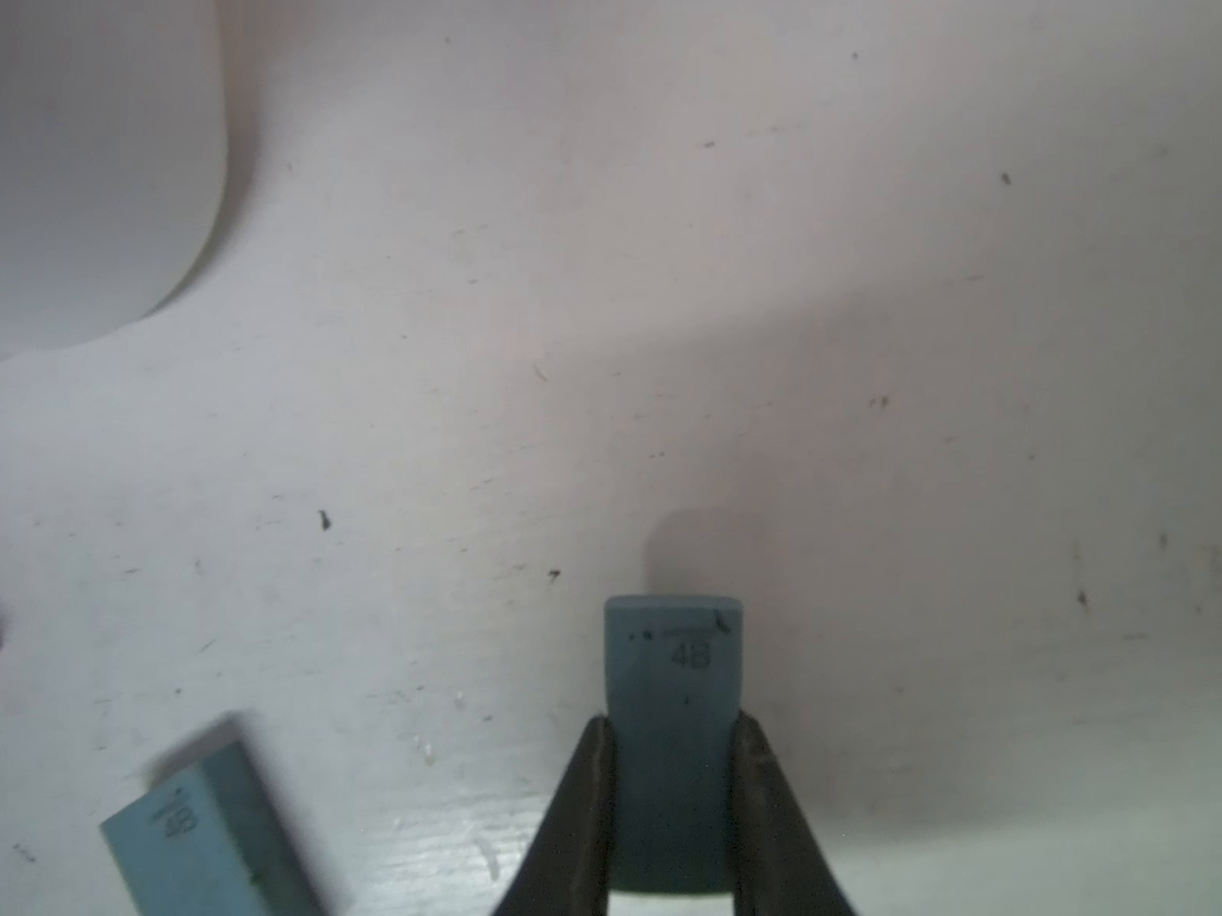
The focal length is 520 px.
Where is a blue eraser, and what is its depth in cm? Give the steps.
Location: (672, 639)
Endpoints: (616, 744), (730, 744)
Size in pixels = 730 - 616 = 114 px
Real size ≈ 1.9 cm
Distance = focal length · real size / size in pixels = 520 · 1.9 / 114 = 8.7 cm
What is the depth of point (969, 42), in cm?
11.0
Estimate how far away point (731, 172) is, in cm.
11.1
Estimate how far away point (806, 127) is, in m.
0.111
